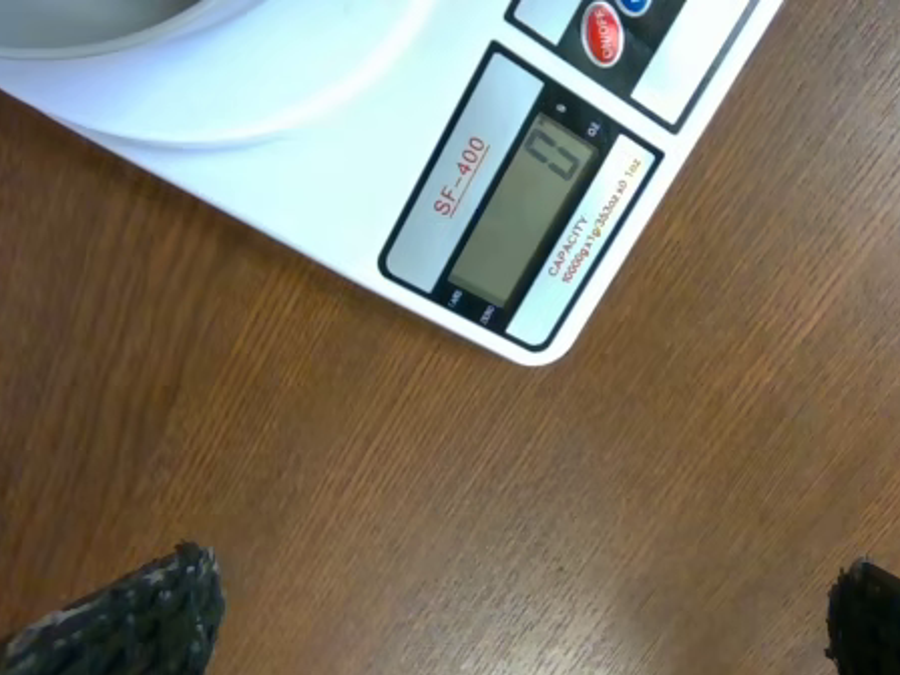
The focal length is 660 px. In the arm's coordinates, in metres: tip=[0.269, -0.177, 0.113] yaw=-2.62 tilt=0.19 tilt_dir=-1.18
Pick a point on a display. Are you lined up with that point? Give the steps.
Display: at (551, 159)
Going straight down, the gripper lands at: (525, 366)
Error right in the picture ≈ 0.006 m
Error up in the picture ≈ 0.065 m
Picture right, in the arm's axes = (cos(yaw), sin(yaw)) = (cos(-2.62), sin(-2.62)) = (-0.867, -0.498)
Picture up, in the arm's axes = (-sin(yaw), cos(yaw)) = (0.498, -0.867)
Move = error right × picture right + error up × picture up = 0.006 × (-0.867, -0.498) + 0.065 × (0.498, -0.867) = (0.027, -0.059) m
Goal = tip + move = (0.269, -0.177) + (0.027, -0.059) = (0.296, -0.236) m
Length of the move = √(0.027² + (-0.059)²) = 0.065 m
Lined up (within 0.02 m)? 0.065 ≥ 0.02, so no
